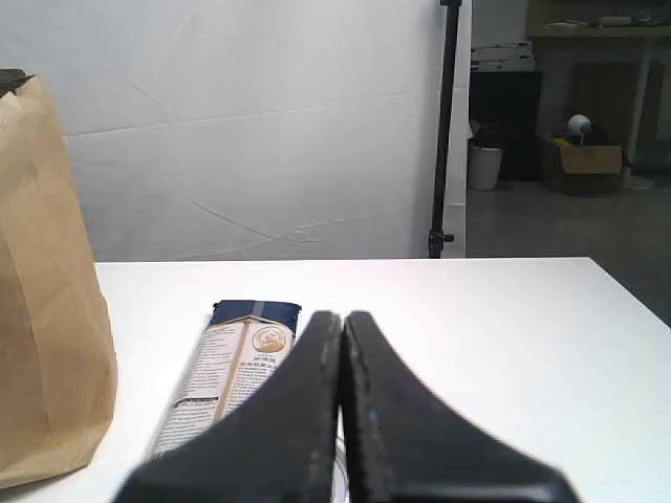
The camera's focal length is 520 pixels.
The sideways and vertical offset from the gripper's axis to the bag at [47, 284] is 18.2 cm left and 7.5 cm down.
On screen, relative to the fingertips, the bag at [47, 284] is higher.
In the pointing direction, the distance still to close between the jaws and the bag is 20.0 cm.
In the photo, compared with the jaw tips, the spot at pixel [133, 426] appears lower.
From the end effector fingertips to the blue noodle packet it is 38.3 cm.
